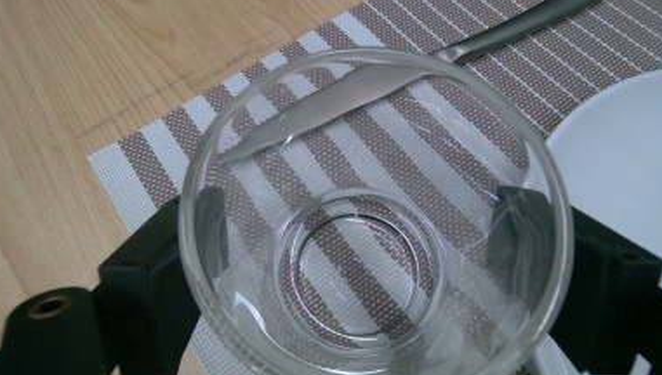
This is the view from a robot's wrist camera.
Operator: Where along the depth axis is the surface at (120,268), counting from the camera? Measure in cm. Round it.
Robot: 6 cm.
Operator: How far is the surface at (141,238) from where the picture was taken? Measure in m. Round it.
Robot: 0.07 m.
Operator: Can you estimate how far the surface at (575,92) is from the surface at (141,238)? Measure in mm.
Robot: 197 mm.
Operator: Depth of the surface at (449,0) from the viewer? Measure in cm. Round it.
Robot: 20 cm.
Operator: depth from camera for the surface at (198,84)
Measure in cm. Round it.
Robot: 19 cm.
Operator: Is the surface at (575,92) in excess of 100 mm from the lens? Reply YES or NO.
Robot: YES.
